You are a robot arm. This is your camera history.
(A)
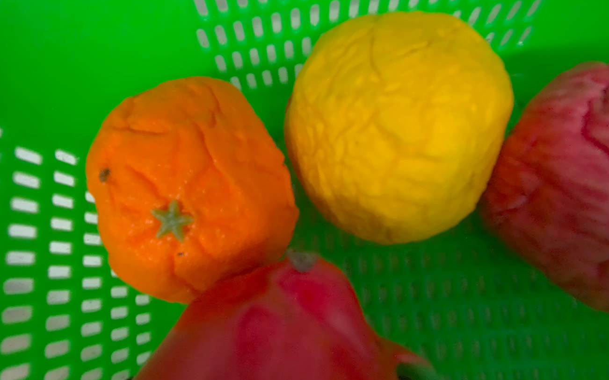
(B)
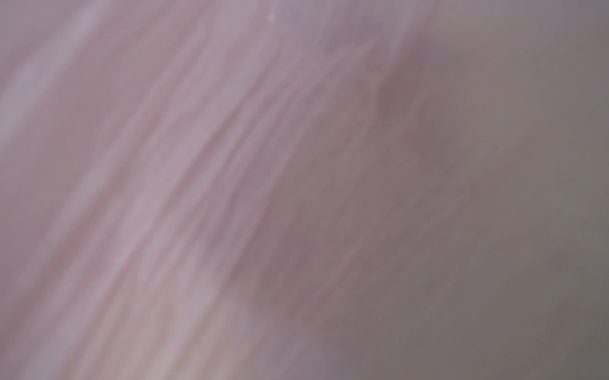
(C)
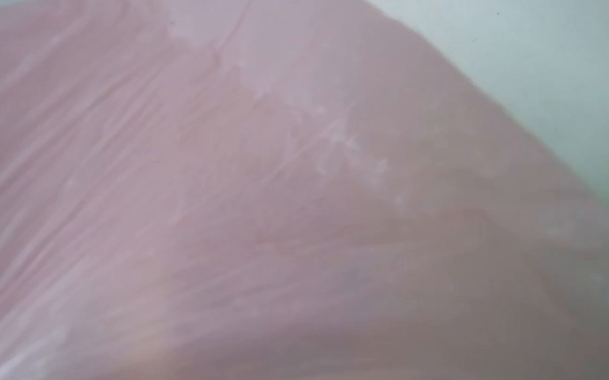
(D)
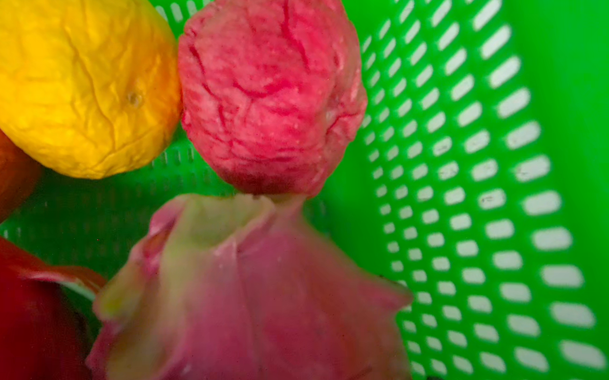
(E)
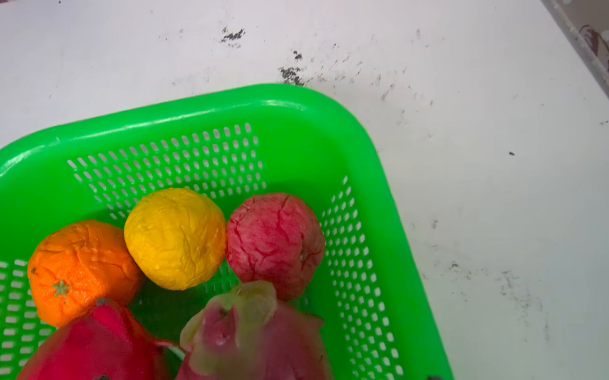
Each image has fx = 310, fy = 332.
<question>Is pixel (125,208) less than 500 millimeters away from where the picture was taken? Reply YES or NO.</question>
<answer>YES</answer>
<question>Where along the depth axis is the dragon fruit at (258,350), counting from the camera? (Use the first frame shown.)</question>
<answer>About 60 millimeters</answer>
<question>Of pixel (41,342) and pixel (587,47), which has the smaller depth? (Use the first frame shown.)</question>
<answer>Pixel (41,342)</answer>
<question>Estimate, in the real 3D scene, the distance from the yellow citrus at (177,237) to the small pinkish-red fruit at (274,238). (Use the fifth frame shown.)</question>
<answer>About 62 millimeters</answer>
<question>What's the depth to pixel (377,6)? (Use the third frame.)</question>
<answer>About 236 millimeters</answer>
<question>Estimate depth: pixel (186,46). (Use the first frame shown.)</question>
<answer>About 120 millimeters</answer>
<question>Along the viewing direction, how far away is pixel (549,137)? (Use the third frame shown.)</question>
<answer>About 221 millimeters</answer>
